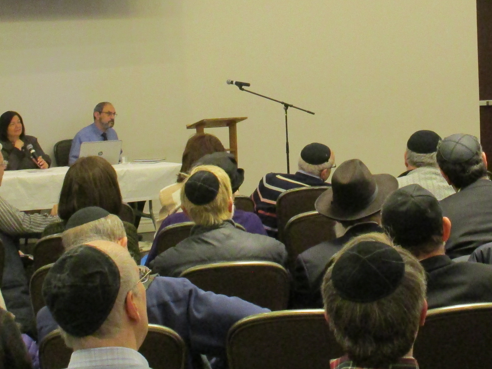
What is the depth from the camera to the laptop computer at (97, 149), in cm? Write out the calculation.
Opposite edges: (79, 152), (121, 152)
Actual size across the view ≈ 29.8 cm
Apparent size = 121 - 79 = 42 px
Focal length ≈ 970 px
Depth = focal length · actual size / apparent size = 970 · 29.8 / 42 = 688.2 cm
